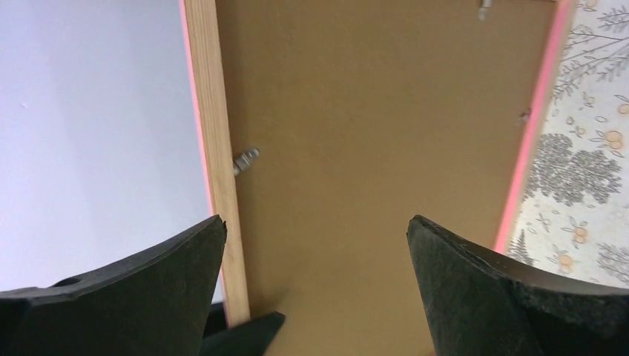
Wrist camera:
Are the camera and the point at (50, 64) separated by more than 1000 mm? no
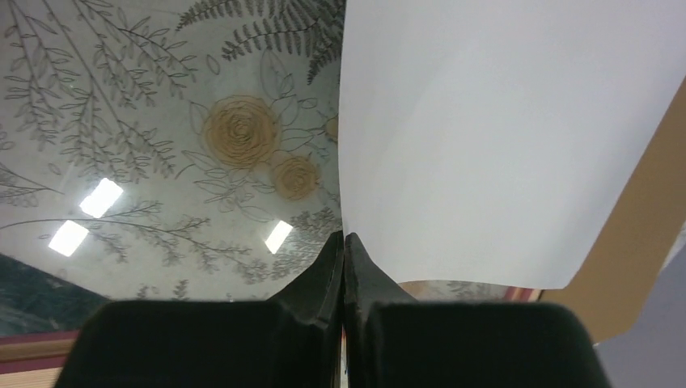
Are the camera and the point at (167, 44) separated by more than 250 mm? no
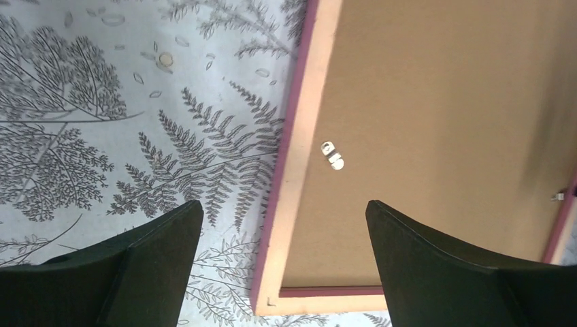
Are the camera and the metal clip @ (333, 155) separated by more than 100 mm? yes
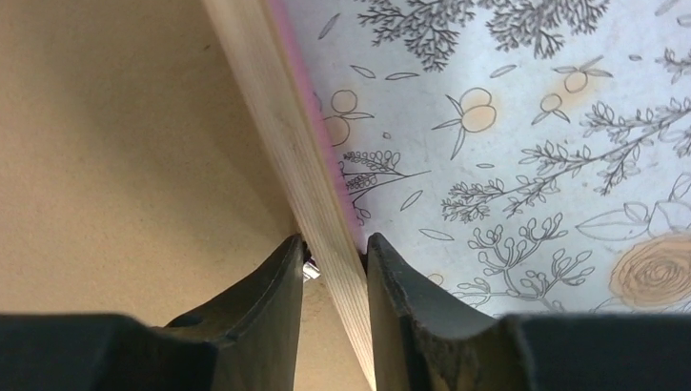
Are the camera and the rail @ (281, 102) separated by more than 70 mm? yes
